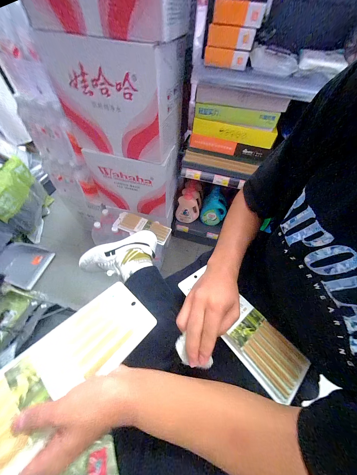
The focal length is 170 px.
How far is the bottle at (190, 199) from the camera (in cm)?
103.2
